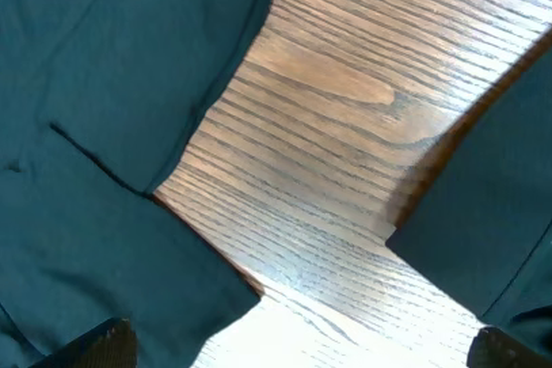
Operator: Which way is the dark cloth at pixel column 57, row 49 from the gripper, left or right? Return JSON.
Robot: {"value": "left"}
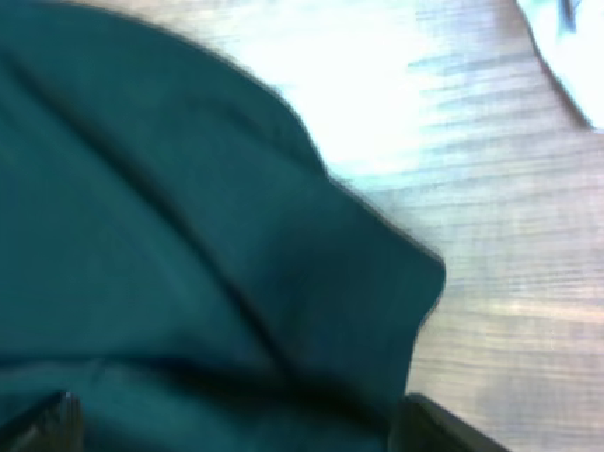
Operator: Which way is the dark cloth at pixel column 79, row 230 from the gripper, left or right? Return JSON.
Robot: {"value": "left"}
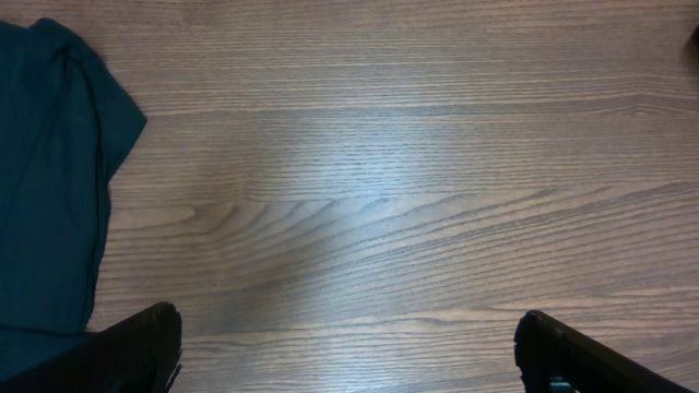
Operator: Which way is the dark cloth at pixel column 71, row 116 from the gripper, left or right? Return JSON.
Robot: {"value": "left"}
